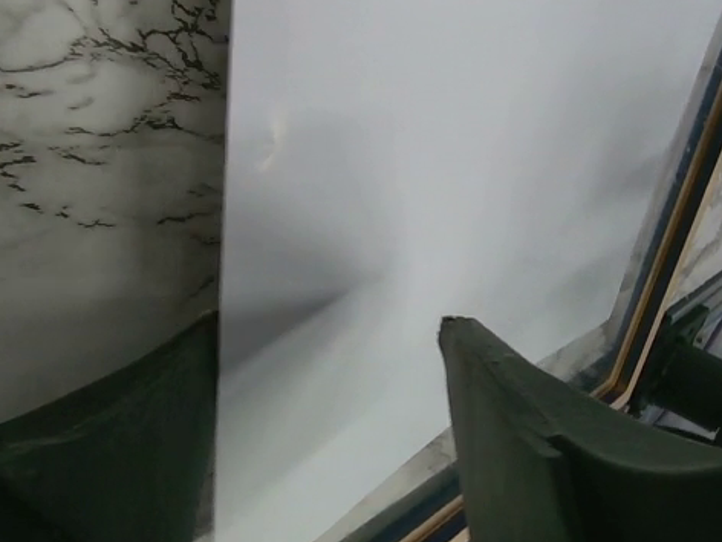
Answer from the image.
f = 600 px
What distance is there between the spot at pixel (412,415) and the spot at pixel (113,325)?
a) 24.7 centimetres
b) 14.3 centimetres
b) 14.3 centimetres

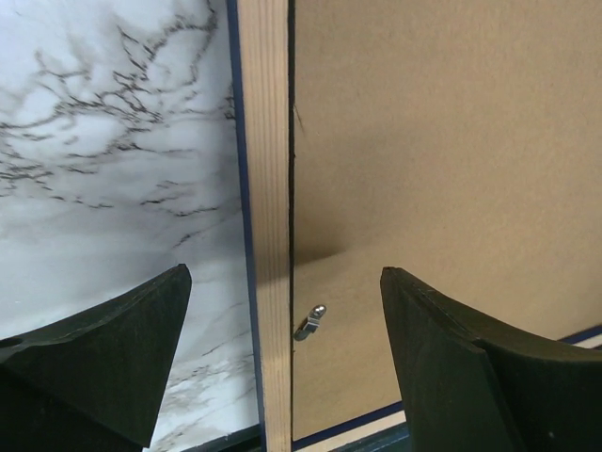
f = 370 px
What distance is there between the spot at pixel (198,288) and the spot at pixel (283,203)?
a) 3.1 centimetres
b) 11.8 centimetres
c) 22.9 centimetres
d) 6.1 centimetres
d) 6.1 centimetres

